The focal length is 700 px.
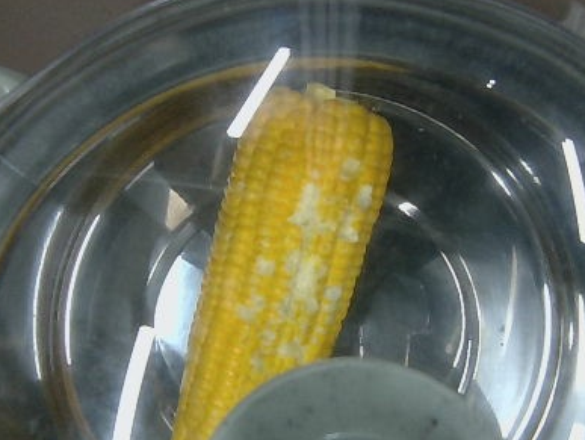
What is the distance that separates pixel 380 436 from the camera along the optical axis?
0.465 feet

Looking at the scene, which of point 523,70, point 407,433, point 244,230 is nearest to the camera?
point 407,433

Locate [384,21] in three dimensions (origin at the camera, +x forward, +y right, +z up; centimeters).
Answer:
(18.5, 2.4, 5.1)

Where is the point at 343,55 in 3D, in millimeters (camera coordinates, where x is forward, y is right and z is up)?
(194, 14, 45)

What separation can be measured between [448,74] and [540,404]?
0.467 feet

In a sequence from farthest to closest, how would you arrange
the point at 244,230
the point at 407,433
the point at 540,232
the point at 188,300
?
1. the point at 188,300
2. the point at 540,232
3. the point at 244,230
4. the point at 407,433

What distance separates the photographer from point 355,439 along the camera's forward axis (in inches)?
5.50

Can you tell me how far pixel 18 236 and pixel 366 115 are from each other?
0.363 ft

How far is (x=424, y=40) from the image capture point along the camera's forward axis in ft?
0.616

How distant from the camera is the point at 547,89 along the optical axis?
193 millimetres

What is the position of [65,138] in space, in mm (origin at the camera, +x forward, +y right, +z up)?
(186, -59, 21)

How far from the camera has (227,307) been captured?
0.228 meters

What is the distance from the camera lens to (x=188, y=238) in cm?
27.5

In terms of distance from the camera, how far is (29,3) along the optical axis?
0.972 ft

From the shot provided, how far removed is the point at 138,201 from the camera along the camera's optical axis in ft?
0.857

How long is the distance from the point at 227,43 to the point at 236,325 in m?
0.091

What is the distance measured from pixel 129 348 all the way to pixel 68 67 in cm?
13.3

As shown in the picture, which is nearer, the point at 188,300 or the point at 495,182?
the point at 495,182

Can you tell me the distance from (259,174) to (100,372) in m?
0.107

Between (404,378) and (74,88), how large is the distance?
0.350 ft

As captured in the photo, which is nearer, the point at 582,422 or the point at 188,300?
the point at 582,422

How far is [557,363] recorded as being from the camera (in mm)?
263

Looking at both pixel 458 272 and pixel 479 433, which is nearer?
pixel 479 433
